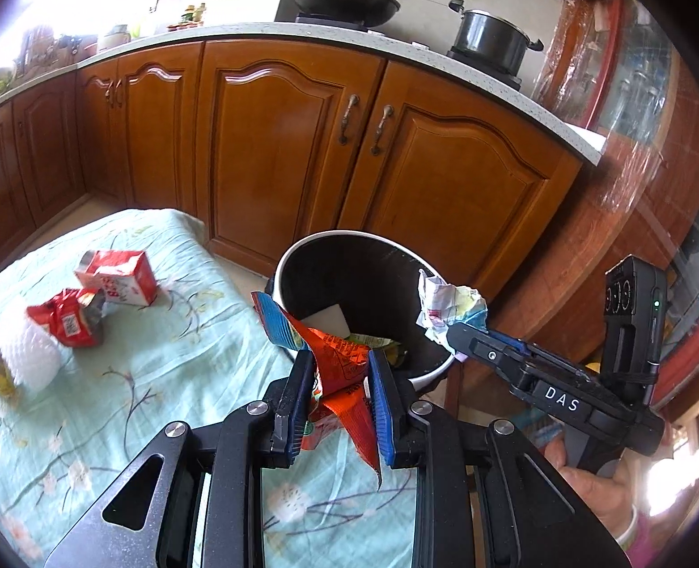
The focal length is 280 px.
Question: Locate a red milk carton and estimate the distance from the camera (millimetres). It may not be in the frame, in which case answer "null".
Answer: x=116, y=277, 182 mm

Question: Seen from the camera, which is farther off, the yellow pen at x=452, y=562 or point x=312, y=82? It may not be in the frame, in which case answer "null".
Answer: null

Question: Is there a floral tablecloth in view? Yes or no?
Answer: yes

